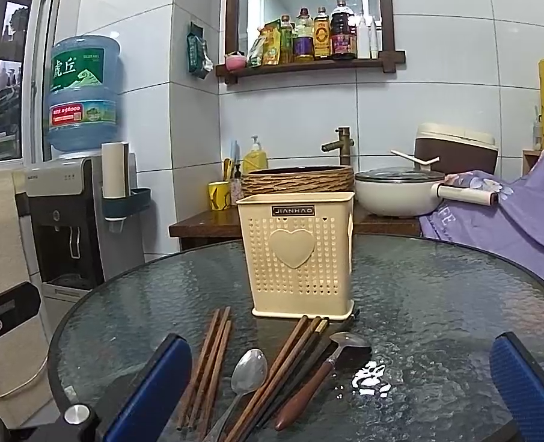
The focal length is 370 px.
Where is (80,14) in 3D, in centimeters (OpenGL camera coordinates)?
(-85.9, 86.3, -124.9)

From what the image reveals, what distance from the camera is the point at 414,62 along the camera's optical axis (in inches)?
51.49

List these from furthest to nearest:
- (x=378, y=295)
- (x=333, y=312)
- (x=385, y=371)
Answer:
(x=378, y=295) → (x=333, y=312) → (x=385, y=371)

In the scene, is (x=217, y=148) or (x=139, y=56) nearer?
(x=139, y=56)

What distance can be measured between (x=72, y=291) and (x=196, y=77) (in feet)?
2.947

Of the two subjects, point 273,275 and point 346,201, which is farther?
point 273,275

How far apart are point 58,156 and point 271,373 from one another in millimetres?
1219

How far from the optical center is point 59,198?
1.050 metres

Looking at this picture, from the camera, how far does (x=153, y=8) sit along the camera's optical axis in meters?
1.148

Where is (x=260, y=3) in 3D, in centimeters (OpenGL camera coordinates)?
(-8.7, 95.2, -143.7)

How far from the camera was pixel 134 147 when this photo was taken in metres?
1.262

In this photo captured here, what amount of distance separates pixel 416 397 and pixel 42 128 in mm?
1459

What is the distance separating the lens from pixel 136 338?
0.447 meters

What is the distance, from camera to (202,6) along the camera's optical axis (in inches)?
52.41

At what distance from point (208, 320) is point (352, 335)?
206 millimetres

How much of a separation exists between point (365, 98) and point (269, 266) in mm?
1134

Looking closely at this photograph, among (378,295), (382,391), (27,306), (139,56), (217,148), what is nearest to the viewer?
(27,306)

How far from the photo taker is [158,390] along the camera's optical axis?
0.093 metres

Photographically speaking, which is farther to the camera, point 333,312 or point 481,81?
point 481,81

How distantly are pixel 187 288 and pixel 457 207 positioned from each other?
0.752 m

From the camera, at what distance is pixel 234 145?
1.529 metres

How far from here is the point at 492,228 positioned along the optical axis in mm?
842

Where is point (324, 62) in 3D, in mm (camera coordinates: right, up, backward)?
(184, 612, -1325)
